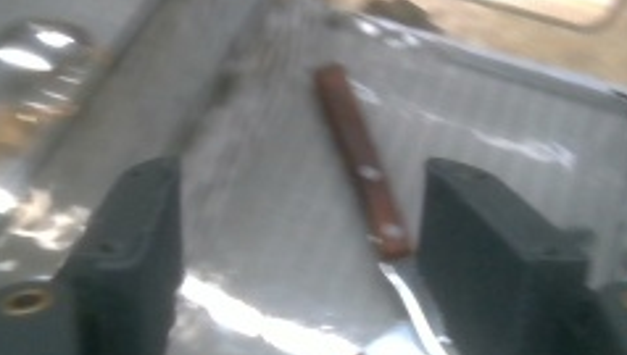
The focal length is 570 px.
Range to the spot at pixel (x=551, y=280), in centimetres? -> Depth: 7.2 centimetres.
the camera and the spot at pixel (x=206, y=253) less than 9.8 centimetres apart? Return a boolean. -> false
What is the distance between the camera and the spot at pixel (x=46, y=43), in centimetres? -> Looks like 28.2 centimetres.
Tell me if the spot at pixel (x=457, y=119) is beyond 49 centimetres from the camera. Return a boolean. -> false
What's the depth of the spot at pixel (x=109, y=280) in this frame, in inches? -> About 2.7 inches from the camera.
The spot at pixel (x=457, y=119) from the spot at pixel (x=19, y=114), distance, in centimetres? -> It's about 20.2 centimetres.
